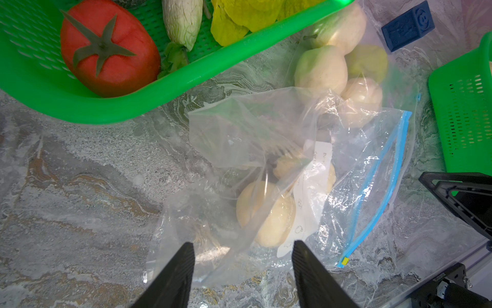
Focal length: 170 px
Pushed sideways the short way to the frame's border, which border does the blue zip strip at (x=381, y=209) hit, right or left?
Right
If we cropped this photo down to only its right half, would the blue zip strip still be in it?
Yes
